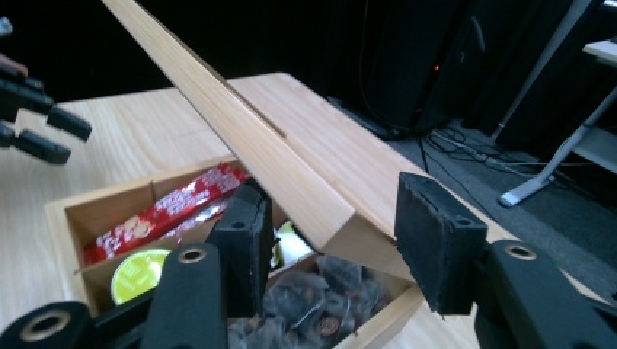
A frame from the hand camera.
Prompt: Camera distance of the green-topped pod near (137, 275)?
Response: Approximately 22.4 cm.

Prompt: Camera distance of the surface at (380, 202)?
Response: Approximately 43.3 cm.

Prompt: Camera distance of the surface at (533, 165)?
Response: Approximately 183.5 cm.

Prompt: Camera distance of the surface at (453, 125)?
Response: Approximately 213.7 cm.

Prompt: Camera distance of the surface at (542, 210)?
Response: Approximately 157.0 cm.

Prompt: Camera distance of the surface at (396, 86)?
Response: Approximately 162.1 cm.

